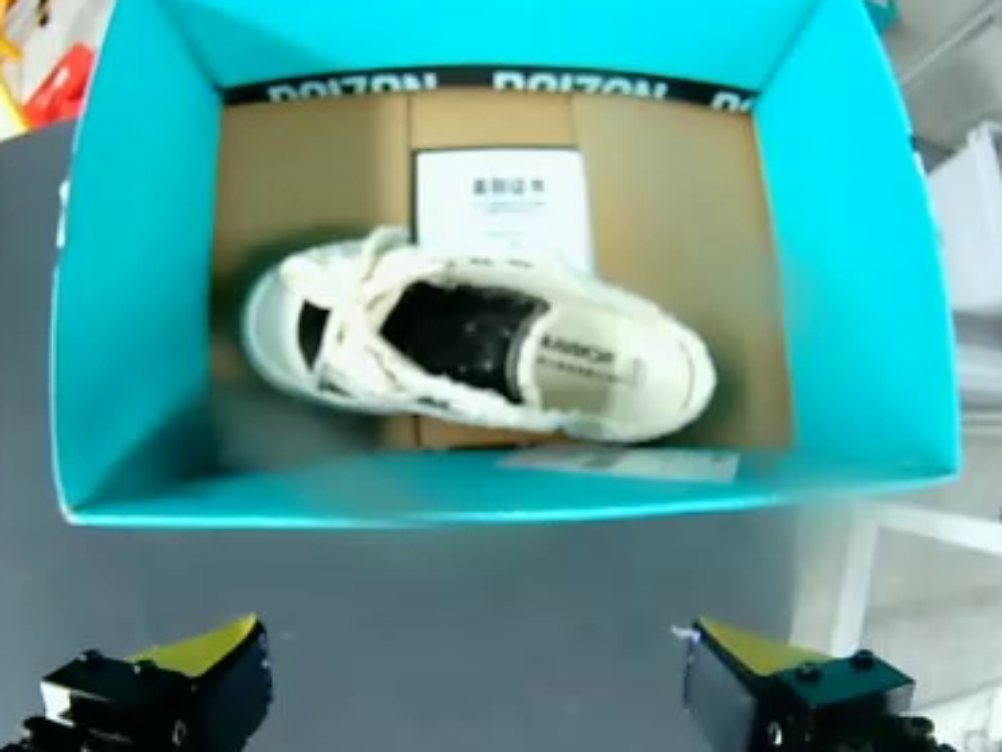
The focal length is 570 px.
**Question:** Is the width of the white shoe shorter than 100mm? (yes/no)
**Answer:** yes

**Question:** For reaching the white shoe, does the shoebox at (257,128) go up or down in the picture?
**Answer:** down

